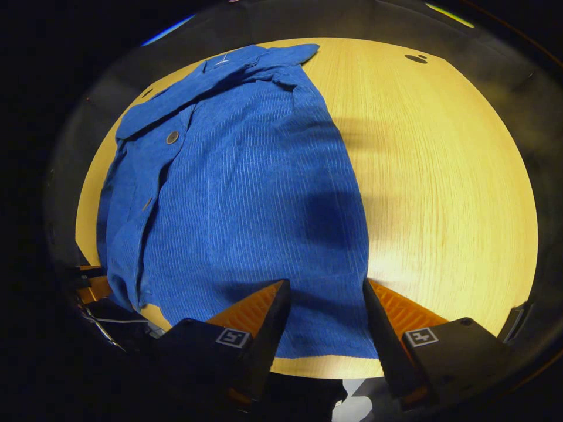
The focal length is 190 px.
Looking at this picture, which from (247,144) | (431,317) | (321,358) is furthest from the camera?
(247,144)

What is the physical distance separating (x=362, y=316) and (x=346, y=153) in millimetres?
154

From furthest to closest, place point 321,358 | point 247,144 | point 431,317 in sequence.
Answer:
point 247,144 > point 321,358 > point 431,317

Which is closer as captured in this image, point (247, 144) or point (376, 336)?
point (376, 336)

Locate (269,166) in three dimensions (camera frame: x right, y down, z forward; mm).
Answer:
(-12, -44, 163)

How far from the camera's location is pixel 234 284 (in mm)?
140

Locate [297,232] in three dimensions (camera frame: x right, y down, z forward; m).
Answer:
(0.012, 0.019, 0.141)

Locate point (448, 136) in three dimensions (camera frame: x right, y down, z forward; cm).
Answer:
(18.6, -10.4, 13.5)

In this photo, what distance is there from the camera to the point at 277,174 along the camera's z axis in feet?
0.519

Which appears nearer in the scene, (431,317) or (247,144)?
(431,317)

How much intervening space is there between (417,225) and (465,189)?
0.078 metres

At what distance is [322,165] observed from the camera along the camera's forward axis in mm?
151

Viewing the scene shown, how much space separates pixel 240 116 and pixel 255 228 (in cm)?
14.8

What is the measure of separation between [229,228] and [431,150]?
0.698 ft

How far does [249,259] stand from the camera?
0.142 metres

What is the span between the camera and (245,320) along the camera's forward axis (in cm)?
8.9

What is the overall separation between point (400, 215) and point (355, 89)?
193 mm

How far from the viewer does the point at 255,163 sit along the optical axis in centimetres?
16.6

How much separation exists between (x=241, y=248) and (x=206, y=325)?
7.8cm

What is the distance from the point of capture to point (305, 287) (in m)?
0.129

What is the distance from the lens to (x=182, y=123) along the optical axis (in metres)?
0.211

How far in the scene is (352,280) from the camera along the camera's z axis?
4.81 inches
